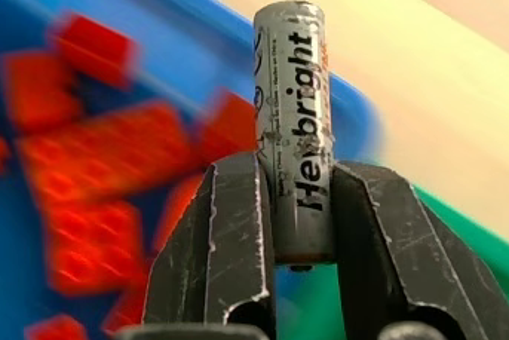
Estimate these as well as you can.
Determine whether the grey battery at (291, 125) is wider than 1 in. Reply YES or NO. NO
